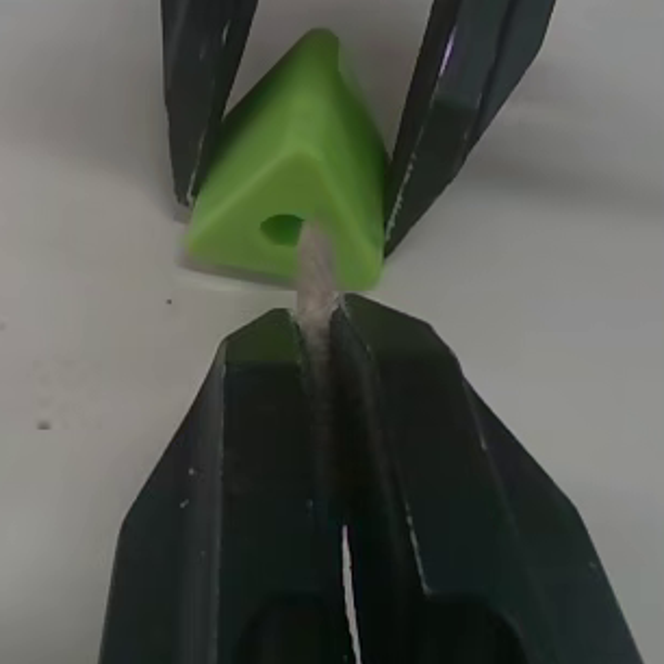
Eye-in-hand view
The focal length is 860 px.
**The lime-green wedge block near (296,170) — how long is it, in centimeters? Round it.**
4 cm

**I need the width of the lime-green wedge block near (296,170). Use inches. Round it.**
1 in

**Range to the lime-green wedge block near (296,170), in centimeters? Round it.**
13 cm

